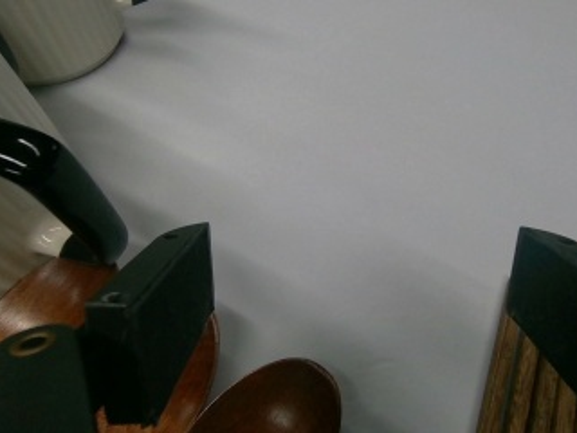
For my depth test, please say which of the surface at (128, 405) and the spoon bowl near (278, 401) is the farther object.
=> spoon bowl near (278, 401)
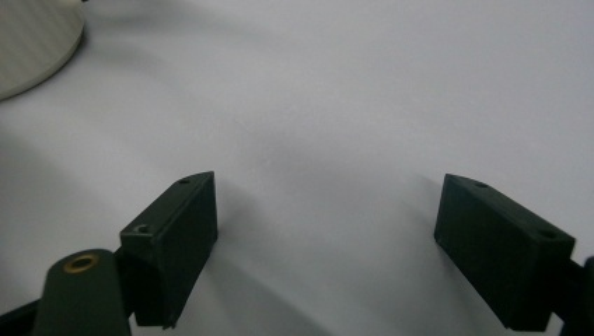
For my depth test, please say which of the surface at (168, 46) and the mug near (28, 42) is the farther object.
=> surface at (168, 46)
